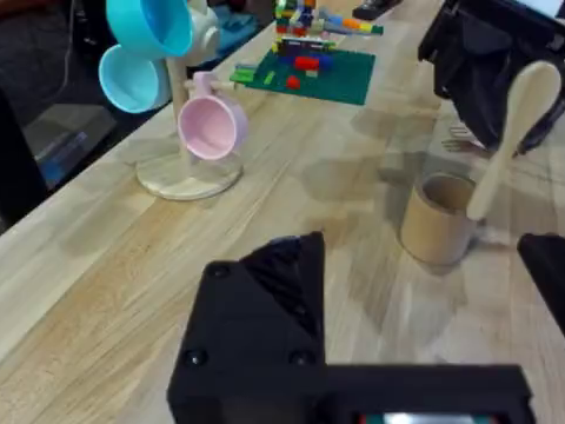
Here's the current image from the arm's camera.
(1) Straight-line distance, the wooden spoon near (511, 130) to the small mug tree near (180, 90) in inches?
Solution: About 10.5 inches.
(2) Edge to edge, how wide is the container in inches?
Solution: About 2.3 inches.
(3) I want to know how far the container is from the camera. I need it in inches.
Solution: About 13.2 inches.
(4) Given the wooden spoon and the pink cup, return the one closer to the camera.
Solution: The wooden spoon.
